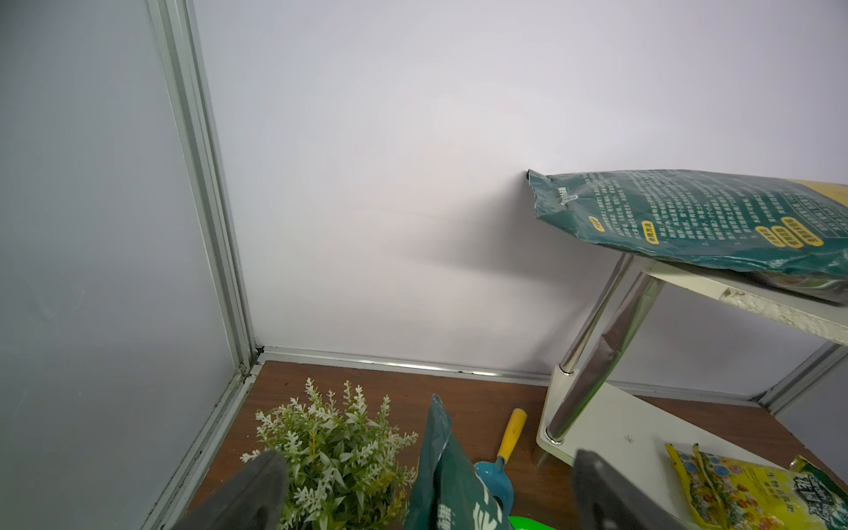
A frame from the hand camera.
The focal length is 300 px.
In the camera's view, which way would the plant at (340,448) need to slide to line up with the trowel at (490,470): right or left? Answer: Right.
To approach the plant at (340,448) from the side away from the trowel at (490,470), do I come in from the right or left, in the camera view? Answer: Left.
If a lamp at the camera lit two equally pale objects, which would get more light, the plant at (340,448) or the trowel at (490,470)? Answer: The plant.
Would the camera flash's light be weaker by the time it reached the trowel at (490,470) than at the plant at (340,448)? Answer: Yes.
